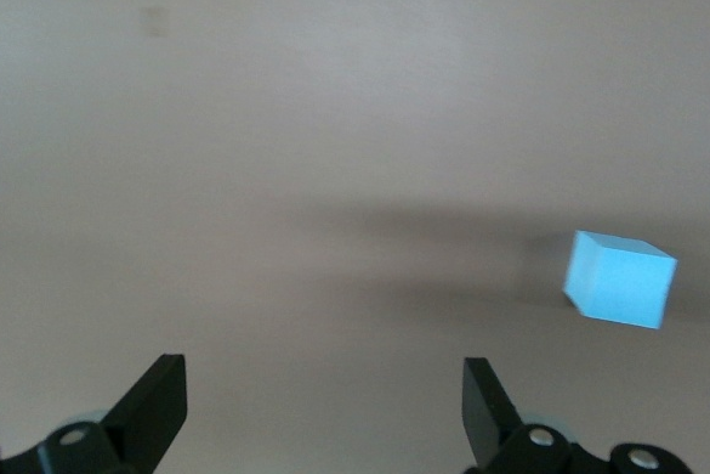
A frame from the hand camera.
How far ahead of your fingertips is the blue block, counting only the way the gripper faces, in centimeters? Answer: about 20.2 centimetres
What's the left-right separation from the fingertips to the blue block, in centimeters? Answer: 21.8 centimetres to the right
